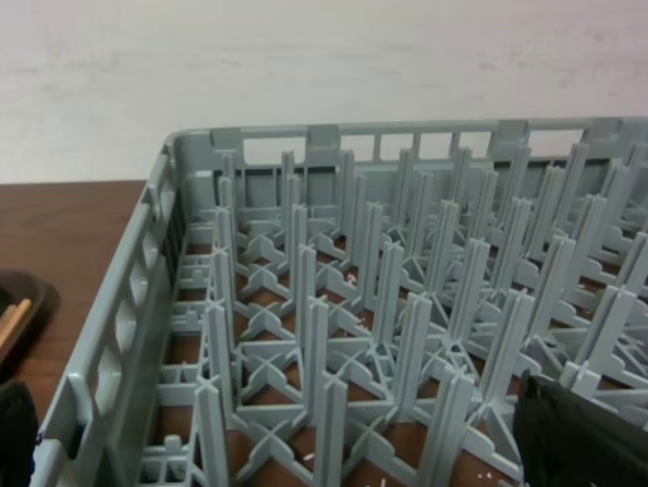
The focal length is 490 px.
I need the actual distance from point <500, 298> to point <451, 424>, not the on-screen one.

179 millimeters

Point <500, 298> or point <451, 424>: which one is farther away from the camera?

Point <500, 298>

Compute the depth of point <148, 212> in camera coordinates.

323 millimeters

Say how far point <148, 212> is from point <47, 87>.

315 millimeters

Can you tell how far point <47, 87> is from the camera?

516 millimeters

